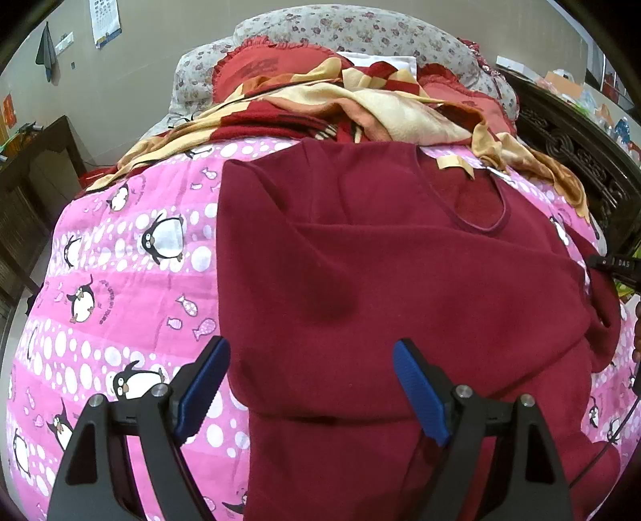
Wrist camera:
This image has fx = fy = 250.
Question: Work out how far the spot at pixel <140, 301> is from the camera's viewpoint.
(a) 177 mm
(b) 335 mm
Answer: a

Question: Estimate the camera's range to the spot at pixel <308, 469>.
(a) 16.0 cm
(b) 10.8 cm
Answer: b

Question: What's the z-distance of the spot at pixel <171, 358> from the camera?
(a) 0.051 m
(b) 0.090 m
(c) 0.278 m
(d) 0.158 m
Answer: d

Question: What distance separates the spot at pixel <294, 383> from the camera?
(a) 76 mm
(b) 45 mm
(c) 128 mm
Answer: c

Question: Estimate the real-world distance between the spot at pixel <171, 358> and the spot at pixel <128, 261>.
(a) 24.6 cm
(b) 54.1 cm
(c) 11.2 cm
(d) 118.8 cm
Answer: c

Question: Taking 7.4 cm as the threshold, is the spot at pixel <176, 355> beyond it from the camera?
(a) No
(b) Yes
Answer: b

